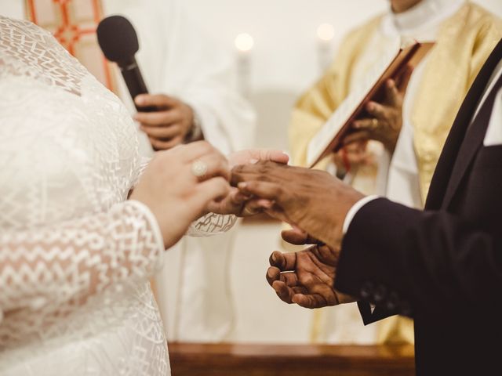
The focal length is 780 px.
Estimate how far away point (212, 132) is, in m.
1.81
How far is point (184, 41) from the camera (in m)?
1.91
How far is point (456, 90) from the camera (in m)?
1.63
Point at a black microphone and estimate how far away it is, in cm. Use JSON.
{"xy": [123, 53], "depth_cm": 126.5}
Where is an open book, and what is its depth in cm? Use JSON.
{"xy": [361, 97], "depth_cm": 138.1}
